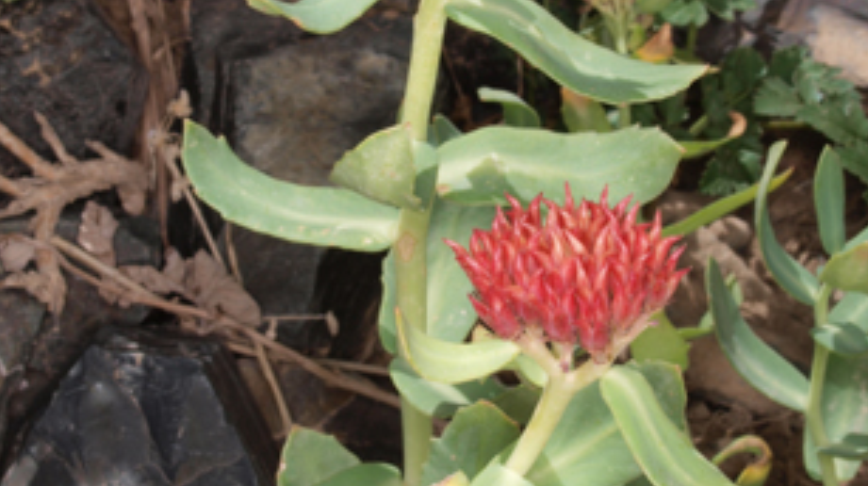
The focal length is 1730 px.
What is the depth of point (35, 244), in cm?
37.2
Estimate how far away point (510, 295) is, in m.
0.24
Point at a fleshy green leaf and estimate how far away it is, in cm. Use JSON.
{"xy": [566, 49], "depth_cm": 27.4}
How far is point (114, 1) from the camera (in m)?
0.40
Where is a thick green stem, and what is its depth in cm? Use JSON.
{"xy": [422, 114], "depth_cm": 27.6}
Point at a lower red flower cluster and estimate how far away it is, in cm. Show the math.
Location: (572, 275)
Edges: (465, 269), (682, 278)
Apparent span = sqrt((682 - 465)^2 + (278 - 269)^2) = 217 px
Physical span ≈ 3.0 cm
Distance from the camera = focal length * physical span / apparent span = 1730 * 3.0 / 217 = 23.9 cm
